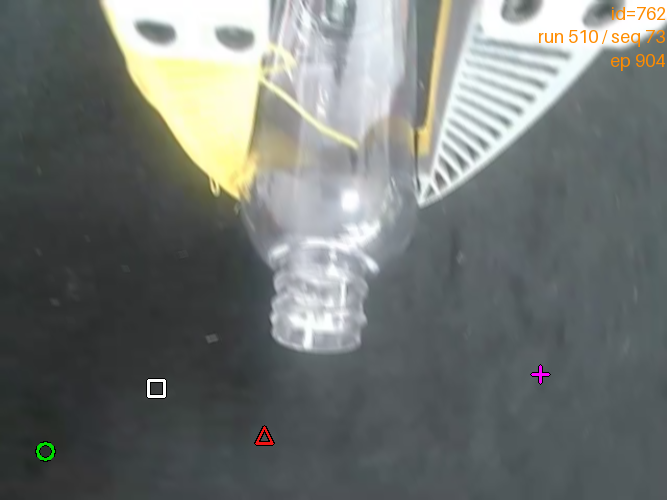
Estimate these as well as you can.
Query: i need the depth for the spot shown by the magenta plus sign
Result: 14.9cm
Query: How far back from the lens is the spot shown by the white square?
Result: 13.0cm
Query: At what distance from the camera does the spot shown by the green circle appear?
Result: 12.3cm
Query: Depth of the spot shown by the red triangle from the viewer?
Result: 13.0cm
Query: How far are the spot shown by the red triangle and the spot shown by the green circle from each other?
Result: 5.6cm
